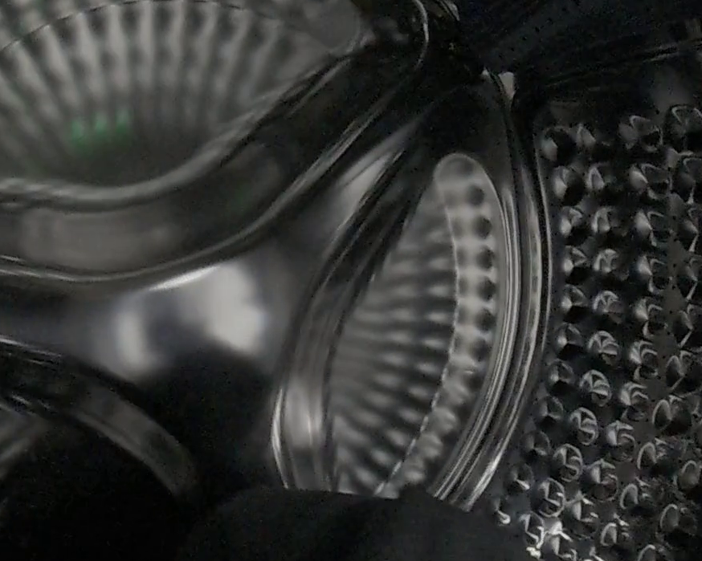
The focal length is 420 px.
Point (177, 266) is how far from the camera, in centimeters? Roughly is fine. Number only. 18
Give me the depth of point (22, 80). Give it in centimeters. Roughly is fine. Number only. 15
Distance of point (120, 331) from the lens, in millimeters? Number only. 168
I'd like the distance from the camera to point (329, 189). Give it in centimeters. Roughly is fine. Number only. 20
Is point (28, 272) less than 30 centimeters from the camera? Yep
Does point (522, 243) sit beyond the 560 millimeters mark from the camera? Nope
